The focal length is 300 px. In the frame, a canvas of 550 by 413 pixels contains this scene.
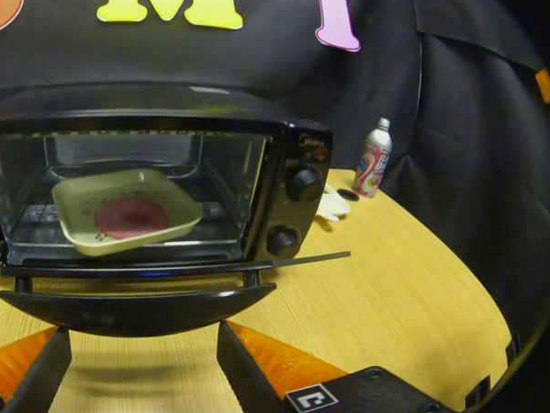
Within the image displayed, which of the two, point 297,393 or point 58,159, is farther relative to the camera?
point 58,159

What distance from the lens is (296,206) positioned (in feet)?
0.912

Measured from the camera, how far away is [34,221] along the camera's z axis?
230mm

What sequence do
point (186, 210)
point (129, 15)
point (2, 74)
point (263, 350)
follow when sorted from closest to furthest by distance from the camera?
point (263, 350), point (186, 210), point (2, 74), point (129, 15)

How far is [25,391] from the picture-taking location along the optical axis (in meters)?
0.052

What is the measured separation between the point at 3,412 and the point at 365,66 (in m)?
1.034

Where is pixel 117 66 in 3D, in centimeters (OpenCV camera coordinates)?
(-30.3, -35.0, 49.7)

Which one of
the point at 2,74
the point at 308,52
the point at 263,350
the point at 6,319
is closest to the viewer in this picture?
the point at 263,350

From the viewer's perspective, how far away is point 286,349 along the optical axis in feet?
0.396

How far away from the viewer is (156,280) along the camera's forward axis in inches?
10.65

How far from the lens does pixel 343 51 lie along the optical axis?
0.751 meters

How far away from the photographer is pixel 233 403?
18.6 centimetres

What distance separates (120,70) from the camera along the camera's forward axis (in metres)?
0.503

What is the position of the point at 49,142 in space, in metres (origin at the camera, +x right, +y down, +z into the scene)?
(-0.294, -0.105, 0.299)

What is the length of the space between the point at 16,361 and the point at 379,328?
342 millimetres

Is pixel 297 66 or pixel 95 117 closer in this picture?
pixel 95 117

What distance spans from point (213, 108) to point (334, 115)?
68.0cm

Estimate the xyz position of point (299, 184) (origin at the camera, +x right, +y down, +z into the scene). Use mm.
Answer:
(23, -22, 262)

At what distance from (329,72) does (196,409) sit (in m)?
0.866

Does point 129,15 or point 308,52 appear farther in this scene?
point 308,52

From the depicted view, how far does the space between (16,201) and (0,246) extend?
0.207ft

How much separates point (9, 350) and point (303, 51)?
0.846 m

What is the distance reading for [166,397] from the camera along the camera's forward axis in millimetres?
171
